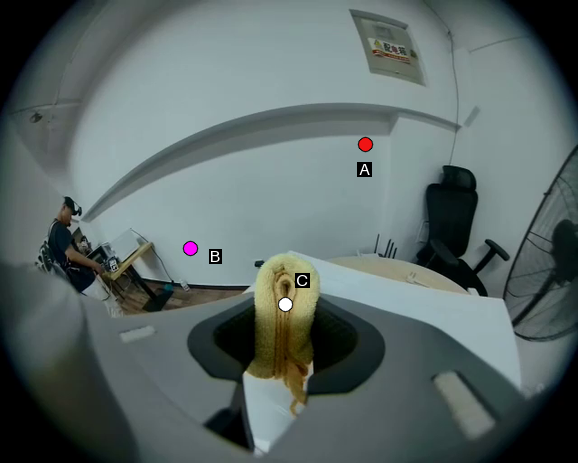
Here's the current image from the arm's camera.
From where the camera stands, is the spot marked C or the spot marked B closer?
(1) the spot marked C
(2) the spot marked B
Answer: (1)
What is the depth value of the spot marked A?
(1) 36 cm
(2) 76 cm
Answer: (2)
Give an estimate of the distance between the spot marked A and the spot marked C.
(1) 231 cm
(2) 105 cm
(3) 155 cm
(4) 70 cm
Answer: (2)
